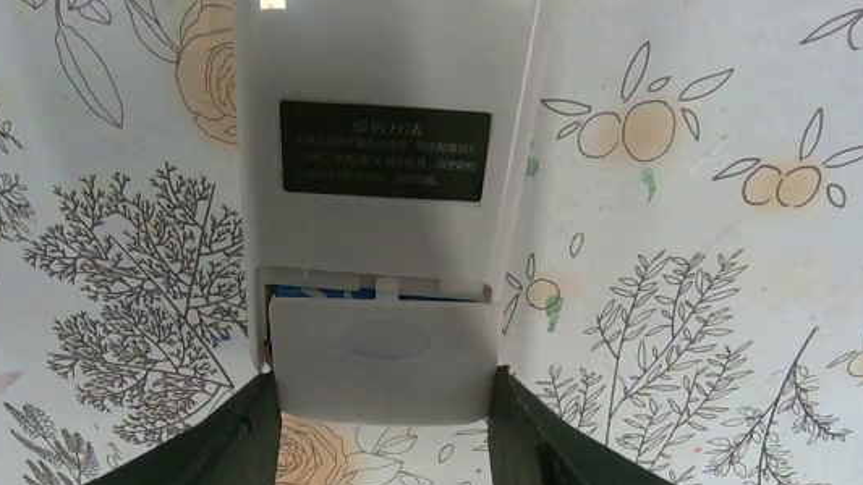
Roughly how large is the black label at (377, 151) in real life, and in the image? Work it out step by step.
Real span ≈ 3.7 cm
Edges: (281, 146), (487, 157)
Apparent span = √((487 − 281)² + (157 − 146)²) = 206 px
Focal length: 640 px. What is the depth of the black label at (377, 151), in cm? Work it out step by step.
Distance = focal length × real span / apparent span = 640 × 3.7 / 206 = 11.5 cm
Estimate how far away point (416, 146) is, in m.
0.113
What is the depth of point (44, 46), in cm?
12.2
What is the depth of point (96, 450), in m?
0.183
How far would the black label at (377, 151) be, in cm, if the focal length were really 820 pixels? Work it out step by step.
Distance = focal length × real span / apparent span = 820 × 3.7 / 206 = 14.7 cm
